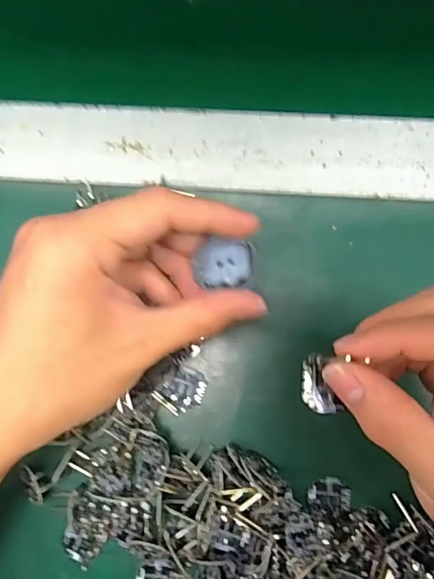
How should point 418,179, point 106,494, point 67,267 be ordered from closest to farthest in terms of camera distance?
point 67,267, point 106,494, point 418,179

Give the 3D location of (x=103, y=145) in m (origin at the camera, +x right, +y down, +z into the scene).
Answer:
(-0.071, -0.090, 0.285)

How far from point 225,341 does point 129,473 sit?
3.58 inches

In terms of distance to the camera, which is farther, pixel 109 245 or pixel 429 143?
pixel 429 143

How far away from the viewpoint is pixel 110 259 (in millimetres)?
164

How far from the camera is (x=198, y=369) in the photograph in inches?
10.61

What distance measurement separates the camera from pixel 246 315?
19.7cm

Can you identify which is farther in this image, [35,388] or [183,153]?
[183,153]

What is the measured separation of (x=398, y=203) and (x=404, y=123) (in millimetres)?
49

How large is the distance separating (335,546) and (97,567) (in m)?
0.135

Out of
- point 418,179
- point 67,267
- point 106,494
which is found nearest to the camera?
point 67,267

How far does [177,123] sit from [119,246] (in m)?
0.150

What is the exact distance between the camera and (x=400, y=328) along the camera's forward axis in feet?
0.549

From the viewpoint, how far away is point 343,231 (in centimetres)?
27.3

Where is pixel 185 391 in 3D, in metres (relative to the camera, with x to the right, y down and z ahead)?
(-0.018, 0.060, 0.269)

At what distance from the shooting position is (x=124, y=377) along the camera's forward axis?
18.0 cm

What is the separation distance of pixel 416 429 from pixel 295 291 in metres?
0.118

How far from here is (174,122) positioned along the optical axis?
28.6 centimetres

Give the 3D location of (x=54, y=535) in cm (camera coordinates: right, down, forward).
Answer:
(-9.4, 14.2, 26.4)

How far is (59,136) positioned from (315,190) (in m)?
0.163

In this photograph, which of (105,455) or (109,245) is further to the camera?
(105,455)

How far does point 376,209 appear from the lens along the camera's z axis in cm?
27.4

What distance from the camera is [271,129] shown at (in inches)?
11.04
